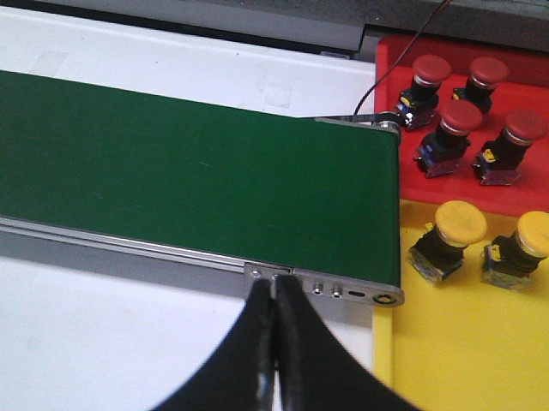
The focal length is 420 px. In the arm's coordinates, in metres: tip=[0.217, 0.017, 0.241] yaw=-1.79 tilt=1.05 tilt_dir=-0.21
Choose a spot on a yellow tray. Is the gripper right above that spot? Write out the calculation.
Yellow tray: at (464, 346)
Spot straight below the gripper: below the picture
Error right in the picture ≈ 0.142 m
Error up in the picture ≈ 0.068 m
Picture right, in the arm's axes = (cos(yaw), sin(yaw)) = (cos(-1.79), sin(-1.79)) = (-0.217, -0.976)
Picture up, in the arm's axes = (-sin(yaw), cos(yaw)) = (0.976, -0.217)
Move = error right × picture right + error up × picture up = 0.142 × (-0.217, -0.976) + 0.068 × (0.976, -0.217) = (0.036, -0.153) m
Target = tip + move = (0.217, 0.017) + (0.036, -0.153) = (0.253, -0.136) m
Distance to move = √(0.036² + (-0.153)²) = 0.157 m
Lined up (within 0.02 m)? 0.157 ≥ 0.02, so no
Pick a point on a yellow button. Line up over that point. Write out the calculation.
Yellow button: at (461, 226)
Spot straight below the gripper: below the picture
Error right in the picture ≈ 0.134 m
Error up in the picture ≈ 0.128 m
Picture right, in the arm's axes = (cos(yaw), sin(yaw)) = (cos(-1.79), sin(-1.79)) = (-0.217, -0.976)
Picture up, in the arm's axes = (-sin(yaw), cos(yaw)) = (0.976, -0.217)
Move = error right × picture right + error up × picture up = 0.134 × (-0.217, -0.976) + 0.128 × (0.976, -0.217) = (0.096, -0.159) m
Target = tip + move = (0.217, 0.017) + (0.096, -0.159) = (0.313, -0.142) m
Distance to move = √(0.096² + (-0.159)²) = 0.186 m
Lined up already (within 0.02 m)? 0.186 ≥ 0.02, so no
